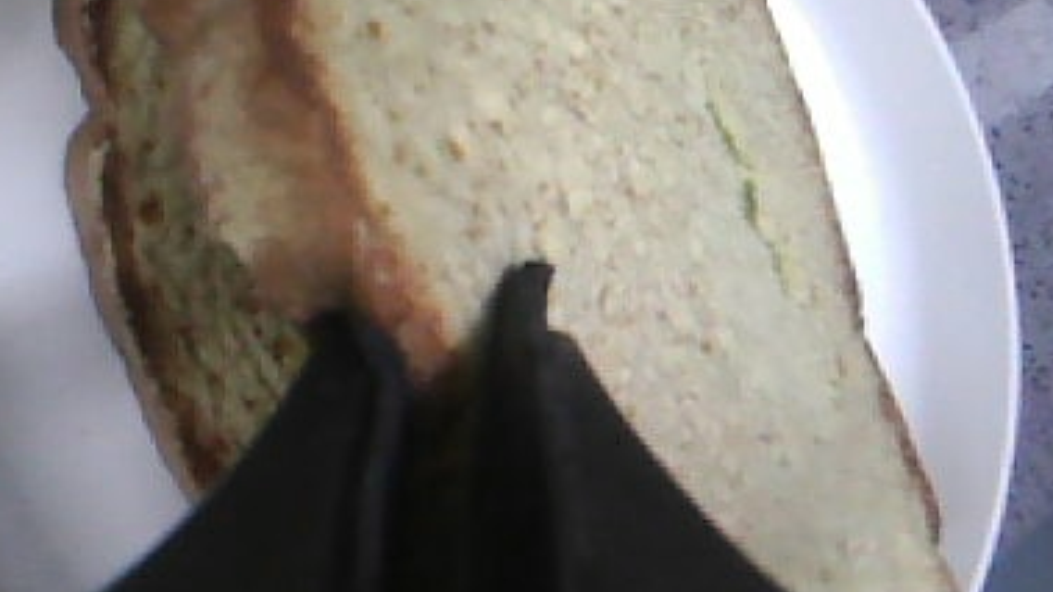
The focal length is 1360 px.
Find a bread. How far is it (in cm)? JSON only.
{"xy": [437, 23], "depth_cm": 12.9}
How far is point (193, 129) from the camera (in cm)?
12.2
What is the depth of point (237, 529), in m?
0.083
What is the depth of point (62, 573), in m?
0.178
